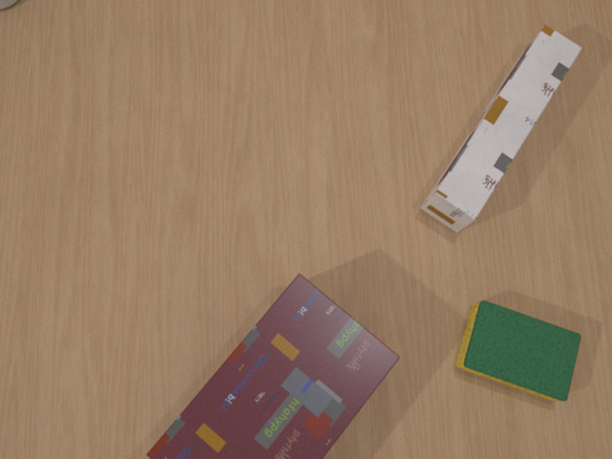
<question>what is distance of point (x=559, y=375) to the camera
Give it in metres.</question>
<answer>0.500 m</answer>
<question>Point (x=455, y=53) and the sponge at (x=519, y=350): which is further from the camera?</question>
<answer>point (x=455, y=53)</answer>
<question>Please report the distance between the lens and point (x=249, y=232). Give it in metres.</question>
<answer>0.530 m</answer>
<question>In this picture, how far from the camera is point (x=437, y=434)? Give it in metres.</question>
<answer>0.506 m</answer>
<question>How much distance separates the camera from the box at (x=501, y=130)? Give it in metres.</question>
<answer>0.521 m</answer>
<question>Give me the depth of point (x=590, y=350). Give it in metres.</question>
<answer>0.533 m</answer>
